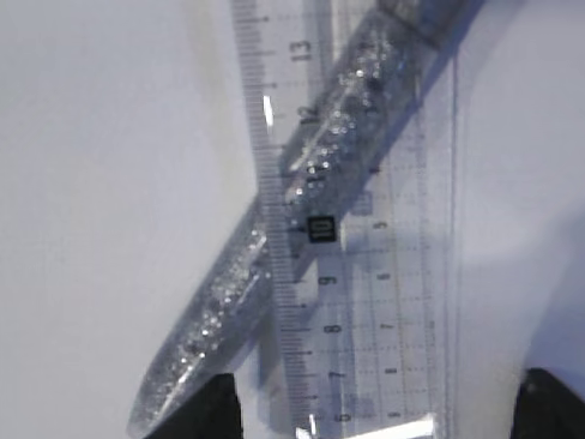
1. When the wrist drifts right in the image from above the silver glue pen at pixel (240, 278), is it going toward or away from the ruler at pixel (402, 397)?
toward
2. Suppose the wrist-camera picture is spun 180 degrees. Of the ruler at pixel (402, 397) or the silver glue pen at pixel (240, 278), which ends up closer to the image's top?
the ruler
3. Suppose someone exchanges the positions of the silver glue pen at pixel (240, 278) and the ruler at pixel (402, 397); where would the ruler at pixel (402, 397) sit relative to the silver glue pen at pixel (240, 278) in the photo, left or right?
left
